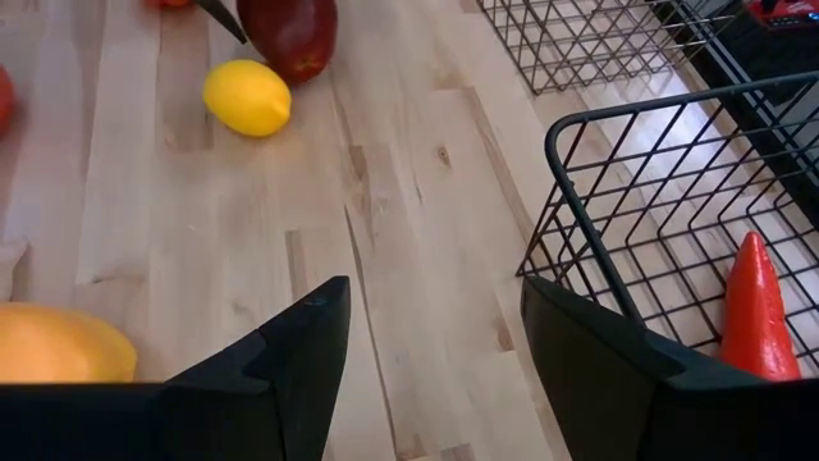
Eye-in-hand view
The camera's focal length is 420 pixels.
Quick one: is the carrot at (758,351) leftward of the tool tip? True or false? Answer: False.
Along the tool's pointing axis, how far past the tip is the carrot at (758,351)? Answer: About 4.3 in.
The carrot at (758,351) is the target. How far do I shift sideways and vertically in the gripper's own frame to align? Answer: Right 7.8 in and down 3.9 in.
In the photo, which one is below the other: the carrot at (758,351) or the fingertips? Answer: The carrot at (758,351).
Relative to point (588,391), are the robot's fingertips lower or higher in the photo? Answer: Higher.
